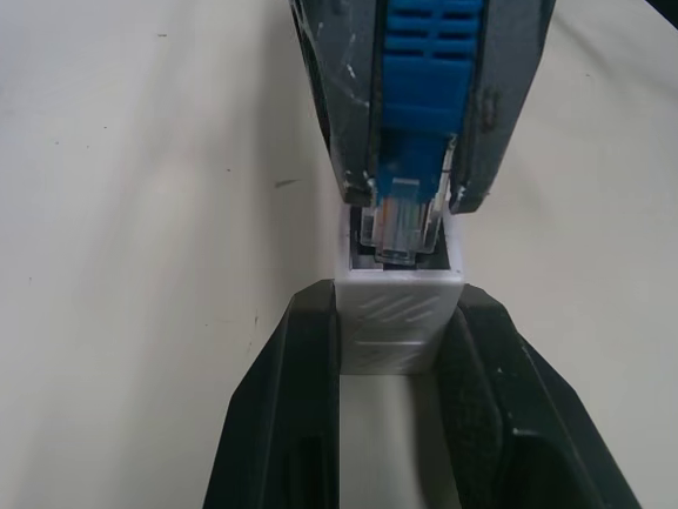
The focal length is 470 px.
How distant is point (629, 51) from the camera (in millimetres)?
189

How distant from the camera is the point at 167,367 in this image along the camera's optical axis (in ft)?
0.32

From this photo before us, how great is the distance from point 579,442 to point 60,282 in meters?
0.11

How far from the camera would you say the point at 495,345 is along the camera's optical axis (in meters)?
0.07

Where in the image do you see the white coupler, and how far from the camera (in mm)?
(397,321), 81 mm

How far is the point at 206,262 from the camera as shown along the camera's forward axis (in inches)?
4.60

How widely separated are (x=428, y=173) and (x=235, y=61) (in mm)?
143

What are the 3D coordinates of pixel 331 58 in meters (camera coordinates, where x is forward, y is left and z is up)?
(0.060, 0.001, 0.026)

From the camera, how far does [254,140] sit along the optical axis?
150mm

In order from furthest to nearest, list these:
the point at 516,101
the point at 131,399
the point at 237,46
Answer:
the point at 237,46 → the point at 131,399 → the point at 516,101

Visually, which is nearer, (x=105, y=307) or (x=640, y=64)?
(x=105, y=307)

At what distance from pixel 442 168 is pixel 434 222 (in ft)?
0.04

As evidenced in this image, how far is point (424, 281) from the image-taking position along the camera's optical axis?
74 millimetres

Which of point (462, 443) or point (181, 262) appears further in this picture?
point (181, 262)

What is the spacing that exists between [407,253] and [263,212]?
63mm

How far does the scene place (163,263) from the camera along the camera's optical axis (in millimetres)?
117

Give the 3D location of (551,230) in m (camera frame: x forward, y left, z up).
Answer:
(0.120, -0.056, 0.006)

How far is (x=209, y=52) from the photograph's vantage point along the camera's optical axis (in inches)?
7.36
